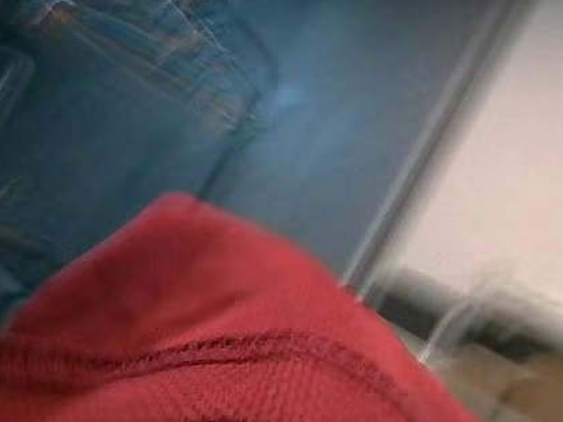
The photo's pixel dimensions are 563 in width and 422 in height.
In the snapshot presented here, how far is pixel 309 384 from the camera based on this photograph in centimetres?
8.2

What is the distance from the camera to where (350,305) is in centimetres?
8.6

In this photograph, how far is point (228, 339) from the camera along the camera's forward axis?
0.081 meters

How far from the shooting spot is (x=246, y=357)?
0.266 feet

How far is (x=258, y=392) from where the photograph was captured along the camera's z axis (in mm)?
80

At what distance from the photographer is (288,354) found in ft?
0.268

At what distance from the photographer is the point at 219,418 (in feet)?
0.256
